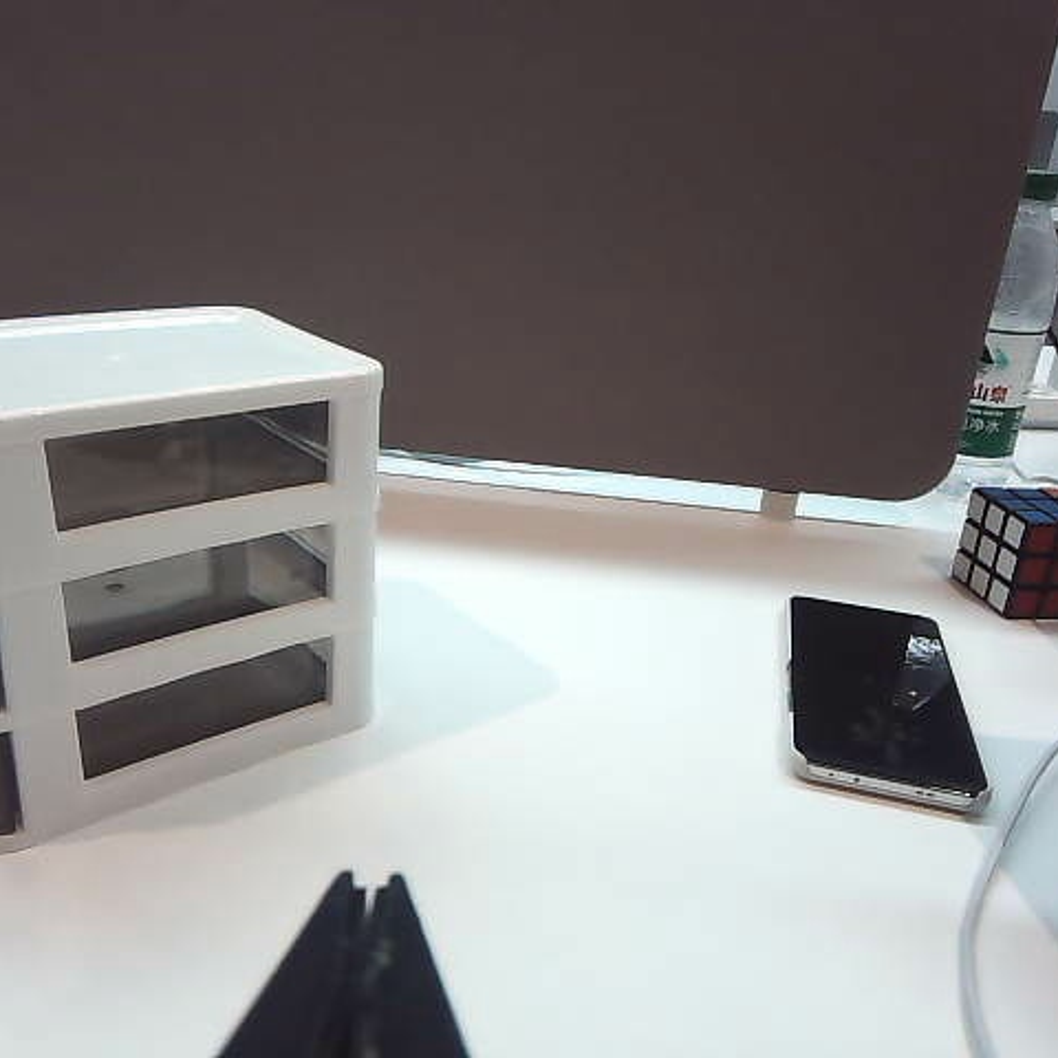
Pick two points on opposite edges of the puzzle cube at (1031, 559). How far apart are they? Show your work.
Physical size: about 7.1 cm
Edge pixels: (1031, 490), (1031, 618)
Size in pixels = 618 - 490 = 128 px
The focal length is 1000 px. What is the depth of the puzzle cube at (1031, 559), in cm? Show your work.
Depth = focal length * physical size / size in pixels = 1000 * 7.1 / 128 = 55.5 cm
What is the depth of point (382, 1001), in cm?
8.2
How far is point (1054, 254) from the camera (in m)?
0.671
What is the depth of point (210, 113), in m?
0.621
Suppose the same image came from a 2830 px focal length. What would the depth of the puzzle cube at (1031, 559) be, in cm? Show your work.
Depth = focal length * physical size / size in pixels = 2830 * 7.1 / 128 = 157.0 cm
